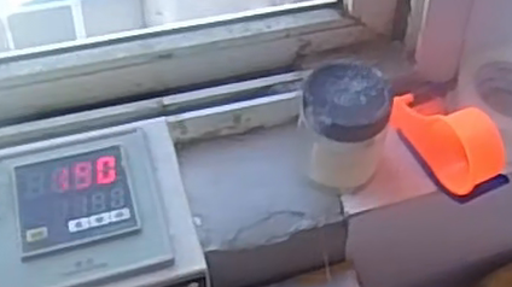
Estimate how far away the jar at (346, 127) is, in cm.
76.8
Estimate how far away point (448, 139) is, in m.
0.758
